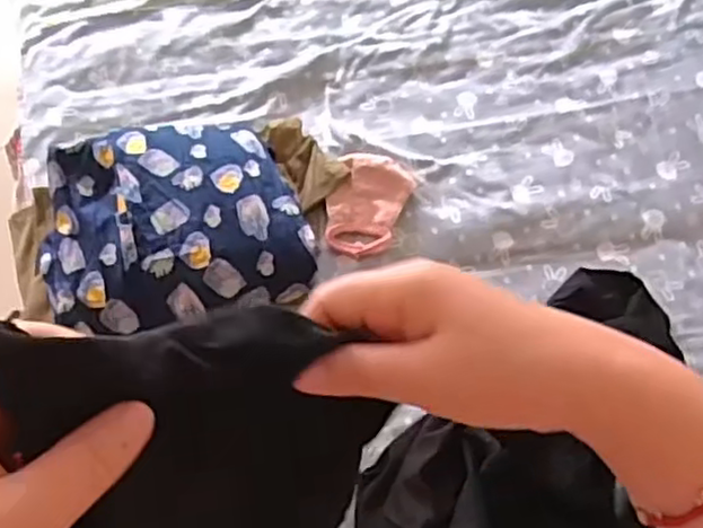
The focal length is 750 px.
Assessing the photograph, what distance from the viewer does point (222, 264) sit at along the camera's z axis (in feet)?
2.74

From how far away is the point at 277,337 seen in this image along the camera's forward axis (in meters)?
0.29

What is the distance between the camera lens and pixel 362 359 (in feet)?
0.97

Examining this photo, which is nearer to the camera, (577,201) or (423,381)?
(423,381)

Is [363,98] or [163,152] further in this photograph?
[363,98]

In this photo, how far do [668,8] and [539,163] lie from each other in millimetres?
352

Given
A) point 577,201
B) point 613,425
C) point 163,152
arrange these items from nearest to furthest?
point 613,425
point 163,152
point 577,201

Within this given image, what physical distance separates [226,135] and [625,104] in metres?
0.56

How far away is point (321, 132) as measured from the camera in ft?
3.44

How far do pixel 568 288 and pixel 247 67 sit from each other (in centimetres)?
54.5

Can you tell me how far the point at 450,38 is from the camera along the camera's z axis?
1.15 meters

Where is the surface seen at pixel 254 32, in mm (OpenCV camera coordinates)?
(-142, -327, 1133)

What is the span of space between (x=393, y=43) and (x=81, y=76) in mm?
441

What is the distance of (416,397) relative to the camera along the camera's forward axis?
0.29 meters

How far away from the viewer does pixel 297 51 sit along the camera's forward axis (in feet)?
3.71

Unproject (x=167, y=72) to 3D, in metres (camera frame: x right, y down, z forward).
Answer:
(-0.260, -0.262, 1.087)

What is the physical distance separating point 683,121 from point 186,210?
2.303 ft

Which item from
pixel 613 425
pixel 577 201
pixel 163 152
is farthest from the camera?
pixel 577 201

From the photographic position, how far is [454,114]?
3.556 feet

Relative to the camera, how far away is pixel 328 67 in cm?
110.6

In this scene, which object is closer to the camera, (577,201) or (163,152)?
(163,152)

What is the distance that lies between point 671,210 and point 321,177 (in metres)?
0.47

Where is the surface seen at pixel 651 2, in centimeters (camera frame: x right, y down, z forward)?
(44.5, -38.0, 119.6)
